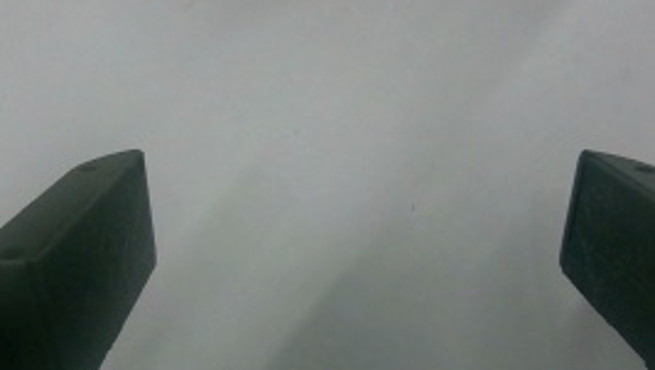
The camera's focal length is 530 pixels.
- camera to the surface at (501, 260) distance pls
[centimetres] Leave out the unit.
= 11.5
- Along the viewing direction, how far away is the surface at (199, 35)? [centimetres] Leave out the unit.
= 17.8
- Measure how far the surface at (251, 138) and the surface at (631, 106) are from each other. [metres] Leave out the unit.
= 0.096
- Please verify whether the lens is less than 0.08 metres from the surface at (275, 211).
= nope
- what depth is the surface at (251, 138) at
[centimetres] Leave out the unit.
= 15.0
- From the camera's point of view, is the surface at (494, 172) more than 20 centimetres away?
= nope
